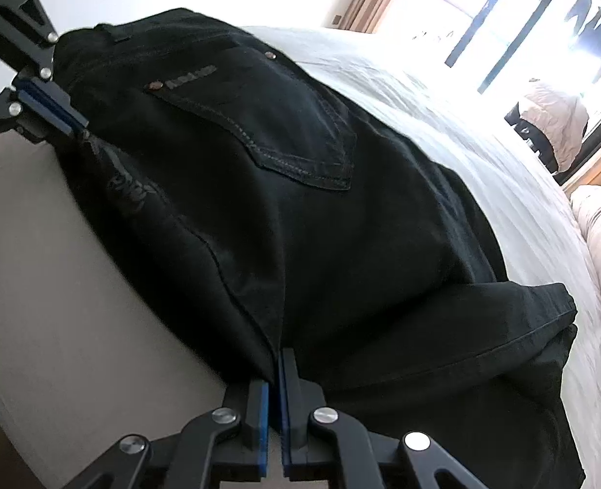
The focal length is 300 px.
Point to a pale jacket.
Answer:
[558, 112]

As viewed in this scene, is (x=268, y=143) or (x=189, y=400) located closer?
(x=189, y=400)

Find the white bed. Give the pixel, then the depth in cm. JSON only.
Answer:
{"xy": [441, 103], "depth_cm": 56.8}

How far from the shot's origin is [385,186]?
0.188 m

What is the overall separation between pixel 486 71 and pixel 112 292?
297.6 cm

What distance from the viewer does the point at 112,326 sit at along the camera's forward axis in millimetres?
123

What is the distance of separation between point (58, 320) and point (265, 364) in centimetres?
10.9

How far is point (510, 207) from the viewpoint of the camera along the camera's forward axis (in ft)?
1.428

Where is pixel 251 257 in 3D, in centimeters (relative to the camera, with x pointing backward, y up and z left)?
(-12.8, -0.5, 2.1)

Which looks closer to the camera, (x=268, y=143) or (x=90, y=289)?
(x=90, y=289)

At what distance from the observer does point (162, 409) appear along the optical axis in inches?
4.45

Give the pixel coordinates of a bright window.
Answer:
(563,15)

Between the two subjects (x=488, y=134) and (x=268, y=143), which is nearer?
(x=268, y=143)

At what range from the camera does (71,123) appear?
3.76 inches

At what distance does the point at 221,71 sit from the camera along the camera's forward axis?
20.0 cm

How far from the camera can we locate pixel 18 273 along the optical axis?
11.1 cm

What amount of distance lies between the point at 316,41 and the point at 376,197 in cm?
41.5

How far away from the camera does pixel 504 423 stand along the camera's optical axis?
0.492 feet

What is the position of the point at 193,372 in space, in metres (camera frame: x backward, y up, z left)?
(-0.128, -0.061, 0.051)

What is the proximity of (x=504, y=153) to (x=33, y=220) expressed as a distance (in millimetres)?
920
